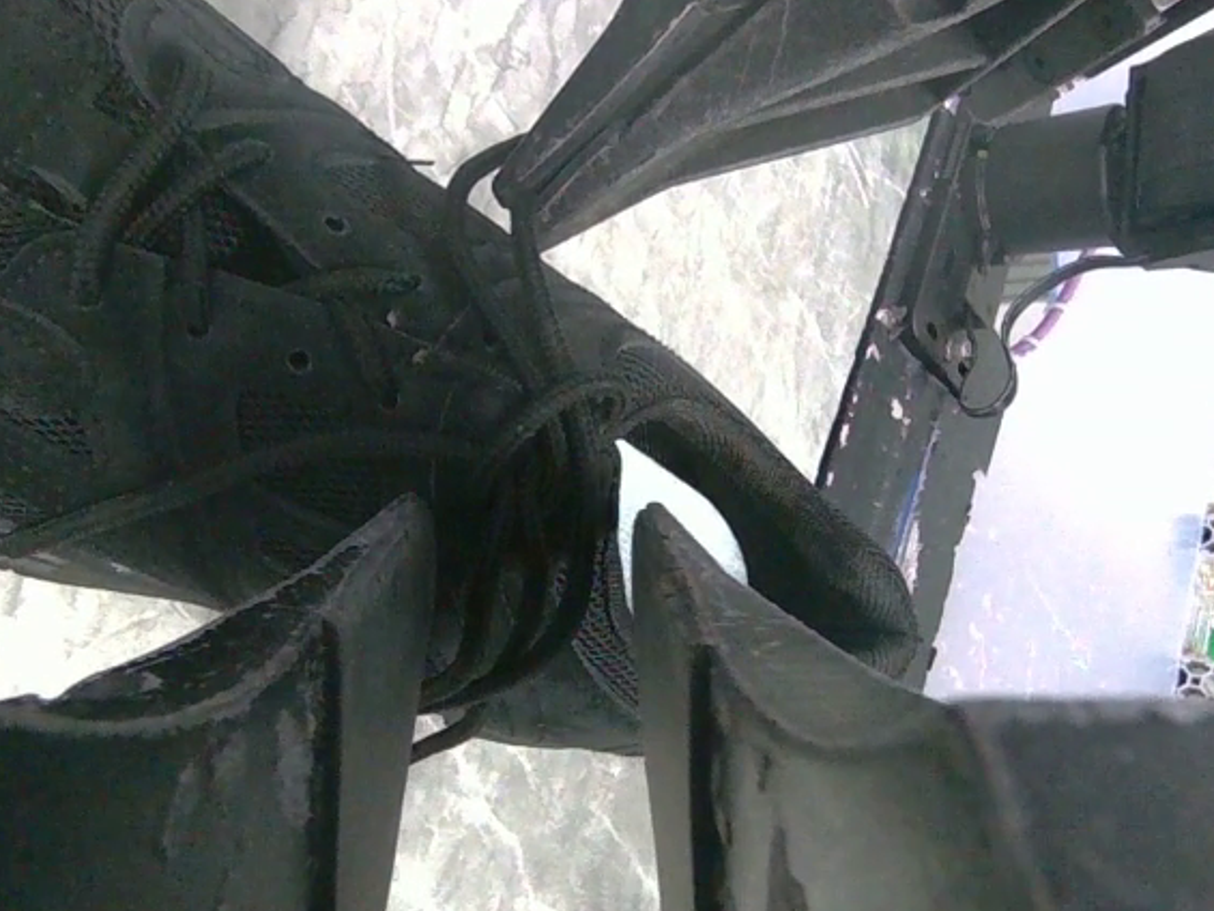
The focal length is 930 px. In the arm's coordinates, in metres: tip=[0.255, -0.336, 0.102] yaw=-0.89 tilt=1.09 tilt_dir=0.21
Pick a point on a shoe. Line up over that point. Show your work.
Shoe: pixel (87, 310)
Where the gripper would land: (531, 516)
Error right in the image ≈ -0.060 m
Error up in the image ≈ 0.031 m
Image right, in the arm's axes = (cos(yaw), sin(yaw)) = (cos(-0.89), sin(-0.89)) = (0.629, -0.777)
Image up, in the arm's axes = (-sin(yaw), cos(yaw)) = (0.777, 0.629)
Move = error right × image right + error up × image up = -0.060 × (0.629, -0.777) + 0.031 × (0.777, 0.629) = (-0.014, 0.066) m
New position = tip + move = (0.255, -0.336) + (-0.014, 0.066) = (0.241, -0.270) m
Distance to move = √((-0.014)² + 0.066²) = 0.067 m
Already lined up (within 0.02 m)? 0.067 ≥ 0.02, so no
